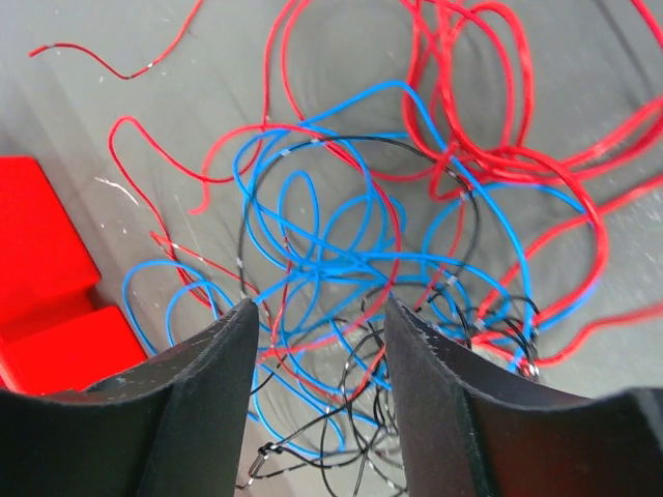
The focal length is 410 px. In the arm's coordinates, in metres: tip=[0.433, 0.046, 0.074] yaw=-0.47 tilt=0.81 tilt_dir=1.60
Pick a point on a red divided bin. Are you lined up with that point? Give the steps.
Red divided bin: pixel (60, 344)
Going straight down, the gripper lands at: (372, 275)
Gap right in the picture ~ -0.180 m
Gap up in the picture ~ -0.054 m
Picture right, in the arm's axes = (cos(yaw), sin(yaw)) = (cos(-0.47), sin(-0.47)) = (0.892, -0.453)
Picture up, in the arm's axes = (-sin(yaw), cos(yaw)) = (0.453, 0.892)
Move = gap right * picture right + gap up * picture up = -0.180 * (0.892, -0.453) + (-0.054) * (0.453, 0.892) = (-0.185, 0.033) m
New position = tip + move = (0.433, 0.046) + (-0.185, 0.033) = (0.248, 0.079) m
Length of the move = sqrt((-0.185)**2 + 0.033**2) = 0.188 m
Lined up (within 0.02 m)? 0.188 >= 0.02, so no
